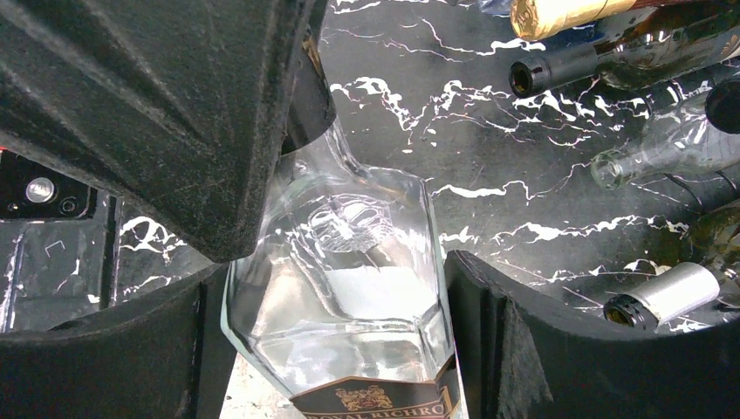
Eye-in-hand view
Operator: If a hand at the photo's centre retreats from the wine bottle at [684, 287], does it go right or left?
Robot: left
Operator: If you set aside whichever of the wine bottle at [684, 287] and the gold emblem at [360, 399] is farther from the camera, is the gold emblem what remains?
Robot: yes
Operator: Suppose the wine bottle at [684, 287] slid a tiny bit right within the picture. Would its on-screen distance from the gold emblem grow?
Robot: yes
